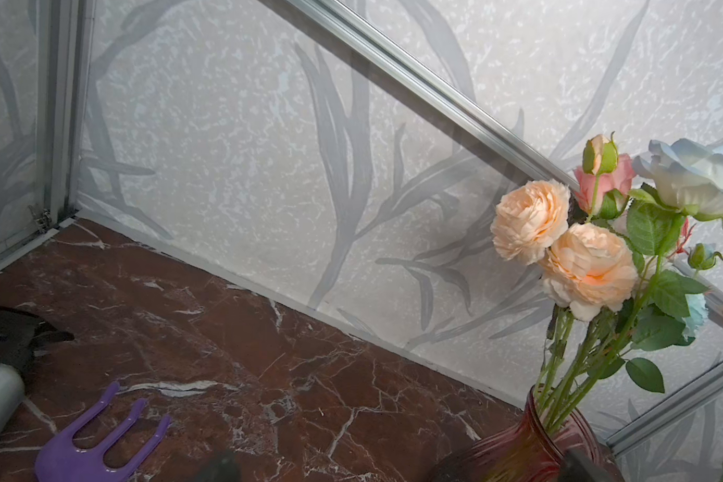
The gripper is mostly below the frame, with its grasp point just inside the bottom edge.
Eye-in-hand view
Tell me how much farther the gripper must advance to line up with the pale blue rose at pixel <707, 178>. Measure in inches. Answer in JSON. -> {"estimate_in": 7.5}
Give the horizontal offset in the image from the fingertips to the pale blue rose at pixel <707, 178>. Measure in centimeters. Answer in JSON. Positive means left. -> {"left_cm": -22.4}
